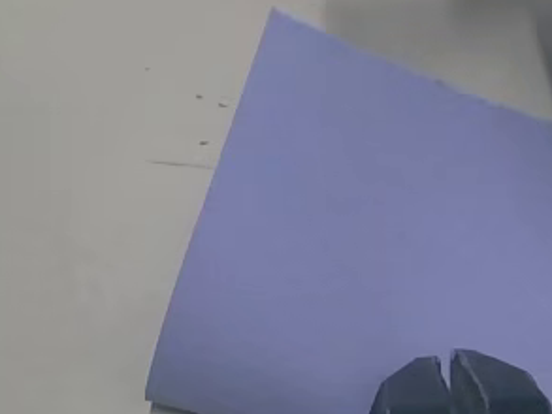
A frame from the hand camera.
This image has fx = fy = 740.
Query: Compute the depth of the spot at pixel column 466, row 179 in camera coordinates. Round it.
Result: 12 cm
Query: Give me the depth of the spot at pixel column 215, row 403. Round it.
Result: 10 cm
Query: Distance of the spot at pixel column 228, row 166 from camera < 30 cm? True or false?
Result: True
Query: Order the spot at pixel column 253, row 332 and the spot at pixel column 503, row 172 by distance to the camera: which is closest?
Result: The spot at pixel column 253, row 332
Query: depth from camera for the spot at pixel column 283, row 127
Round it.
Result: 13 cm
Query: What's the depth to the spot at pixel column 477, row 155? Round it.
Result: 12 cm
